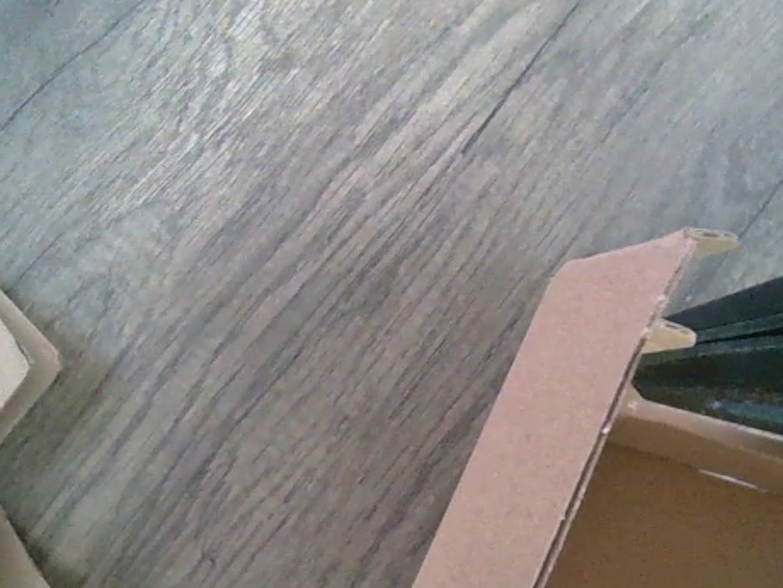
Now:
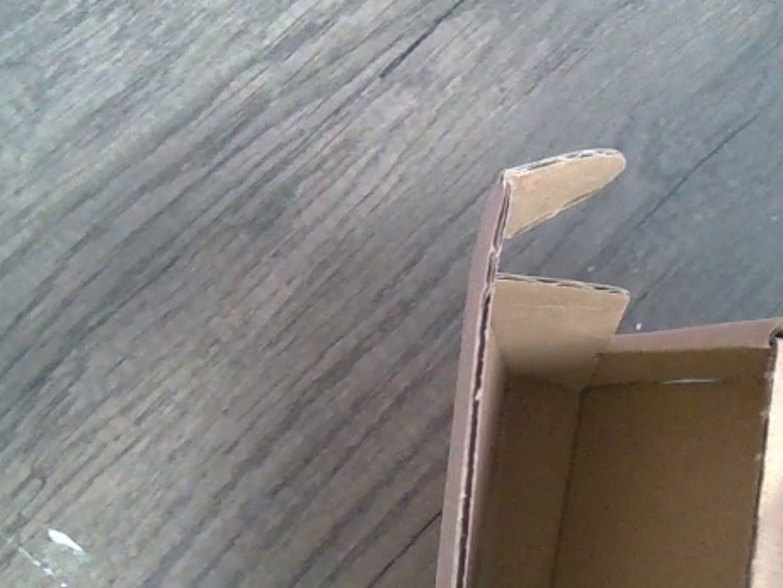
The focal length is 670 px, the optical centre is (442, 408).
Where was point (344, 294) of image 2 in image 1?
[455, 358]
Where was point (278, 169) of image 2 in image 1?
[381, 254]
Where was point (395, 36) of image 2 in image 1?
[471, 113]
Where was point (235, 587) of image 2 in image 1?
out of view
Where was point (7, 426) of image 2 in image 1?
[178, 517]
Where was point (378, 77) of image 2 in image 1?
[460, 153]
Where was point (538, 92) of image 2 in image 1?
[613, 138]
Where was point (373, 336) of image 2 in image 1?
[487, 394]
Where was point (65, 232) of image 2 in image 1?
[206, 340]
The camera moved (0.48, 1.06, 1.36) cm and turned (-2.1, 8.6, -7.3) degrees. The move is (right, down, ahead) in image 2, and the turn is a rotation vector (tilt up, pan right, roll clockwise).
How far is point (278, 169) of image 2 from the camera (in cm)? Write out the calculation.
Match in image 1: (381, 254)
Lens distortion: small
With the camera's turn undone = (381, 254) rotated by (2.1, -8.6, 7.3) degrees = (299, 211)
Disparity in y = 211 − 169 = 42 px
Pixels from centre = 211 − 408 = -197 px
Depth = (focal length × move down − pixels from centre × move ahead) / disparity = (670 × 1.06 − (-197) × 1.36) / 42 = (710.2 − (-267.92)) / 42 = 978.12 / 42 = 23.3 cm
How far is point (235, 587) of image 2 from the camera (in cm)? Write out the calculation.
Match in image 1: out of view, so can't triangulate
Depth ≈ 22.3 cm
